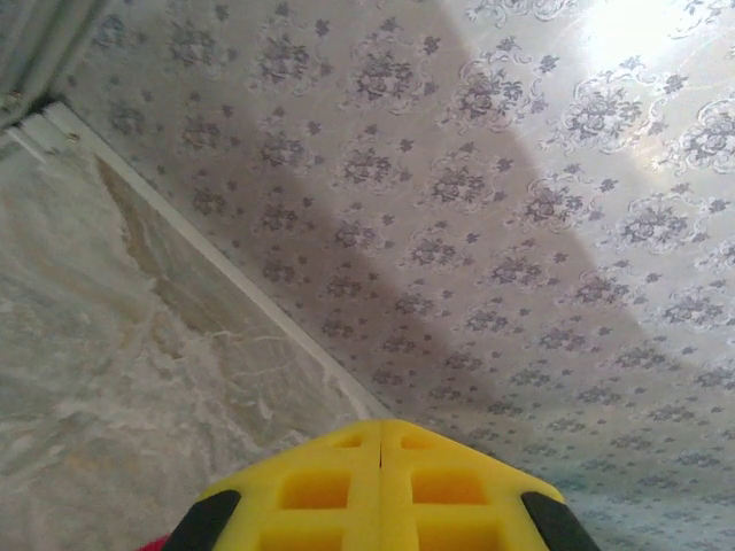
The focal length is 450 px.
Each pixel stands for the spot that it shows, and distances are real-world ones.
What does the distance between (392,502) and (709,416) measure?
0.637 m

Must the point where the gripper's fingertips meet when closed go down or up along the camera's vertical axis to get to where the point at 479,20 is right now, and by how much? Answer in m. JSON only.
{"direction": "up", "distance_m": 0.217}

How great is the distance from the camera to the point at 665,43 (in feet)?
0.975

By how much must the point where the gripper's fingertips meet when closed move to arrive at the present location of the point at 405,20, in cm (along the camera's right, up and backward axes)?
(2.3, 22.4, -23.7)

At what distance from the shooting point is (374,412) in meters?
0.675

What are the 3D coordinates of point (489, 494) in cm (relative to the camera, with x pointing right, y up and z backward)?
(1.6, -3.1, -6.3)

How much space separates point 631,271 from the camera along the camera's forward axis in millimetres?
427

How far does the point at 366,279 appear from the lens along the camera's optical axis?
531 millimetres

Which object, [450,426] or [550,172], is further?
[450,426]

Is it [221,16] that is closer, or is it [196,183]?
[221,16]

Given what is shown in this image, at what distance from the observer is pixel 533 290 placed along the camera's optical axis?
47.4 centimetres

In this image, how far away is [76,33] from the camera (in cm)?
39.8

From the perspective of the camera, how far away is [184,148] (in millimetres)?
468

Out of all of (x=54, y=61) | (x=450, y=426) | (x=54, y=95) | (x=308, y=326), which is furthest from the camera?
(x=450, y=426)

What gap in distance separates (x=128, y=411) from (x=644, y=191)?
0.495m

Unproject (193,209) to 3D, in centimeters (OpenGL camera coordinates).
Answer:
(-21.1, 7.8, -52.7)

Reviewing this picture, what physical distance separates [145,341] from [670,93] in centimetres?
49.7

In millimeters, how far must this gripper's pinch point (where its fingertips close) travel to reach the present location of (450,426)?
660

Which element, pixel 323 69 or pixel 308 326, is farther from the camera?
pixel 308 326

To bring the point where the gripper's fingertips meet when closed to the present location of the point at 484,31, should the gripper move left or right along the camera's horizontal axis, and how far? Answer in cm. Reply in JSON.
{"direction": "right", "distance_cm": 7.8}

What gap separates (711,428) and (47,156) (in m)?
0.801

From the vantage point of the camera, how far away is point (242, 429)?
1.636ft

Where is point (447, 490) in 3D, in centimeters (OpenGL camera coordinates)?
(1.2, -3.4, -7.2)

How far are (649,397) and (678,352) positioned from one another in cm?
8.9

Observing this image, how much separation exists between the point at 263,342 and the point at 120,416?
0.598 feet

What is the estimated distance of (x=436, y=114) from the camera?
37.3 cm

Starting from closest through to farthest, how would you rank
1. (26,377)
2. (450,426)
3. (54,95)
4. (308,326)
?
(26,377)
(54,95)
(308,326)
(450,426)
